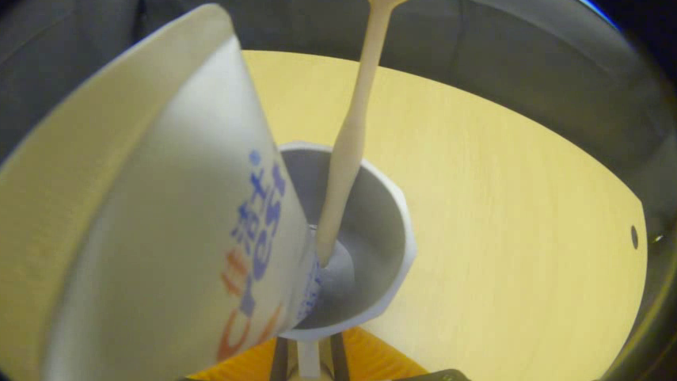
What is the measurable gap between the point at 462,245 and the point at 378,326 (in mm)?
110

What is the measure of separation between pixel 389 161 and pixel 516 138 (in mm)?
222

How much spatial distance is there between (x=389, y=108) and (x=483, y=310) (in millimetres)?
278

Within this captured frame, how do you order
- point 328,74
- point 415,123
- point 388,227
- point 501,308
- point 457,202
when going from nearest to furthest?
point 388,227 < point 501,308 < point 457,202 < point 415,123 < point 328,74

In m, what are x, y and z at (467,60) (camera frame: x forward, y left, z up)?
(0.356, -0.239, 0.264)

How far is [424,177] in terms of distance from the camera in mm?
247

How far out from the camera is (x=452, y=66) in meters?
0.381

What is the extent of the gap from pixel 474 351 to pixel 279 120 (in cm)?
33.7

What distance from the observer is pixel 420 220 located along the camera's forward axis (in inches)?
8.68

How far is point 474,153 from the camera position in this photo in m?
0.272

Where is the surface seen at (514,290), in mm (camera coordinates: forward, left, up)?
(181, -172, -101)

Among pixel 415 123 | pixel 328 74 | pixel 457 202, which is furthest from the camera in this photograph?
pixel 328 74

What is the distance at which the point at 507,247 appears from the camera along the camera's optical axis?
0.206 meters

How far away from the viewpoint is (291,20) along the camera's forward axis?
411 mm

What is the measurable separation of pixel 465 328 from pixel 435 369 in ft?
0.152

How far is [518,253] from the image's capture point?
7.93 inches

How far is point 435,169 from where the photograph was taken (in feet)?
0.834

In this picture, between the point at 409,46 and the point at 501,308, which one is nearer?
the point at 501,308

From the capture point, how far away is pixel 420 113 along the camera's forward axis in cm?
30.6

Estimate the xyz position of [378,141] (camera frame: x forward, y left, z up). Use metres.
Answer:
(0.272, -0.045, 0.061)

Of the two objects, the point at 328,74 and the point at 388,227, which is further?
the point at 328,74

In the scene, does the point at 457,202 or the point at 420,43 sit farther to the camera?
the point at 420,43

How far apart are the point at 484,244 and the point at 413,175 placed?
104 millimetres
